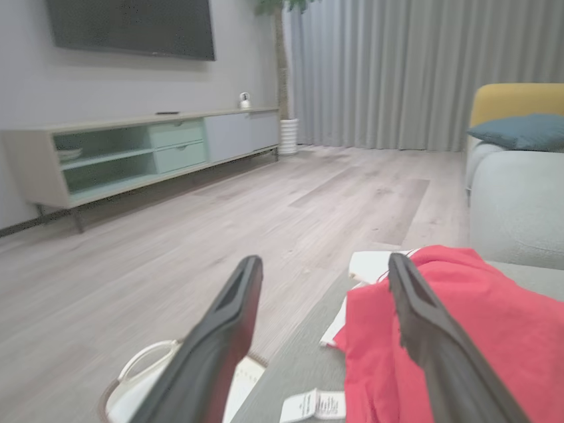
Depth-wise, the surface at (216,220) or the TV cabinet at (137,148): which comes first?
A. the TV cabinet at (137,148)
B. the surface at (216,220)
B
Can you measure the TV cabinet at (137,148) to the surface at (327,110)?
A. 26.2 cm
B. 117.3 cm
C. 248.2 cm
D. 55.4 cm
C
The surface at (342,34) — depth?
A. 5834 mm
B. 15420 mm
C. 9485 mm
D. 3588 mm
D
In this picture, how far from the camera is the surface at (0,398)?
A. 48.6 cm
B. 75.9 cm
B
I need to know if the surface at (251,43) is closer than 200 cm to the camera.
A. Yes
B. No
B
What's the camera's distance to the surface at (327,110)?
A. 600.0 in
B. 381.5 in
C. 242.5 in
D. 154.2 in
D
